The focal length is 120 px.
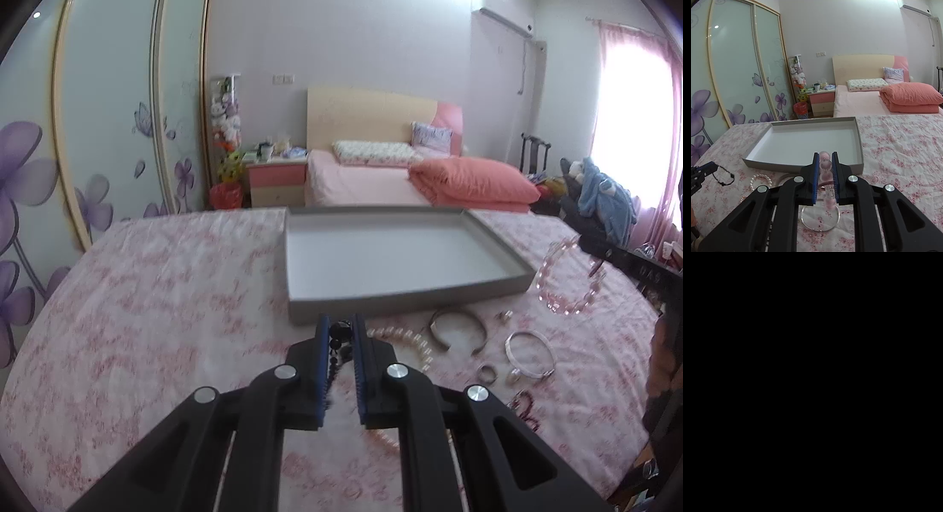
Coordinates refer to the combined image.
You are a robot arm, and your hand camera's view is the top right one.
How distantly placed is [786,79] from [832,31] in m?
1.250

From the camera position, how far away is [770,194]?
63mm

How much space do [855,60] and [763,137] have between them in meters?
2.010

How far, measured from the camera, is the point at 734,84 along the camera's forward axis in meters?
0.986

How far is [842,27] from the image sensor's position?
1554 mm

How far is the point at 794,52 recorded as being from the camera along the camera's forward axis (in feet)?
6.387

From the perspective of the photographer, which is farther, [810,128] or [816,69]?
[816,69]

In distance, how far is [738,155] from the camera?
359 millimetres

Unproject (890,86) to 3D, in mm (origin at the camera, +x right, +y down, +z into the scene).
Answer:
(784, -432, 1064)

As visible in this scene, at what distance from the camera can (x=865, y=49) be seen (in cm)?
168.8

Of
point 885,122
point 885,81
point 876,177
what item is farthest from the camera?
point 885,81

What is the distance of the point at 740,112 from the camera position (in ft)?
3.558

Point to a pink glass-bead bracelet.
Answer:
(825, 165)

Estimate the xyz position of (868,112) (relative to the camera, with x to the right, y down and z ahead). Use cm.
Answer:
(49.3, -12.5, 107.1)

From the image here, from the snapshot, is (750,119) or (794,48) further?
(794,48)

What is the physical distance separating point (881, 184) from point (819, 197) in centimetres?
12.3

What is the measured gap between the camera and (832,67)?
6.547ft

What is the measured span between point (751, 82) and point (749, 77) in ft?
0.208
